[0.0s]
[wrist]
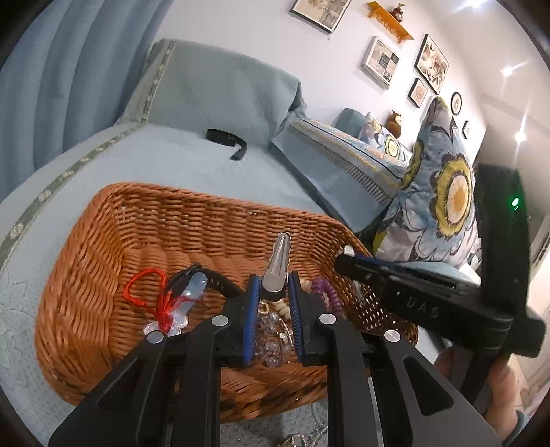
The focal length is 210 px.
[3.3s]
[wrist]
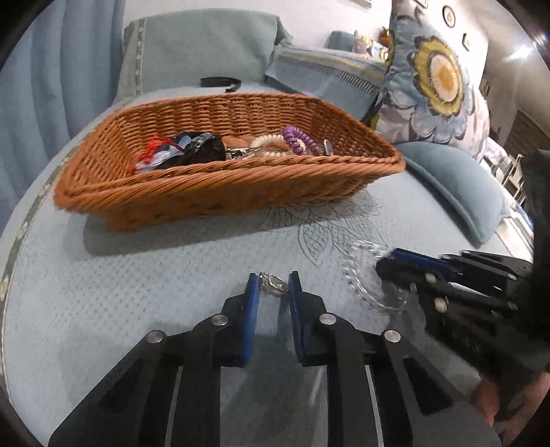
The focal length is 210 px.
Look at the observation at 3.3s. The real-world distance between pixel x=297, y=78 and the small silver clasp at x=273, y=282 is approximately 31.3 inches.
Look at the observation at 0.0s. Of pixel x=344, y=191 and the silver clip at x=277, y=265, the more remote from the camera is pixel x=344, y=191.
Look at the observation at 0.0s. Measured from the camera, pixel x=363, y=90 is 45.2 inches away.
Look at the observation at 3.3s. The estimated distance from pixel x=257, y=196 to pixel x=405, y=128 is 14.3 inches.
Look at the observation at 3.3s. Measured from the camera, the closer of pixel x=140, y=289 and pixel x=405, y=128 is pixel x=140, y=289.
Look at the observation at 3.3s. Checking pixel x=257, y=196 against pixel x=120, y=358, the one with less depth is pixel x=120, y=358.
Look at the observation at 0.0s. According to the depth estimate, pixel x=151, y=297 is 5.7 inches from the camera.
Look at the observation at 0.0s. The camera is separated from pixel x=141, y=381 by 1.7 inches.
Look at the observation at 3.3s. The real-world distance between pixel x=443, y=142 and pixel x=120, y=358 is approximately 23.5 inches.
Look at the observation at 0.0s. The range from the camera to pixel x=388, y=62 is 39.8 inches.
